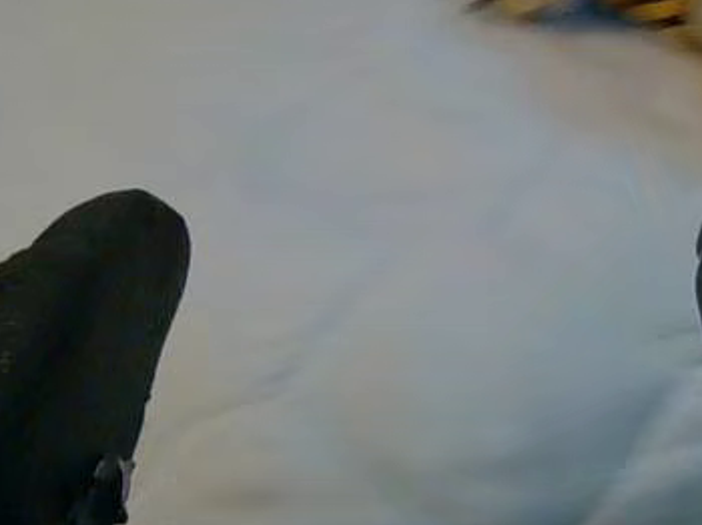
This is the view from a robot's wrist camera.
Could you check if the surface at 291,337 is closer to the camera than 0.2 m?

No.

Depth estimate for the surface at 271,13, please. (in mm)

487 mm.

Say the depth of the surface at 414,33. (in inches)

18.0 in.

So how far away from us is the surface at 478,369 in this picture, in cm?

32.2 cm.

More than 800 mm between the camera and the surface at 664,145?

No.

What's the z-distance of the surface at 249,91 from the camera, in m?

0.434 m.

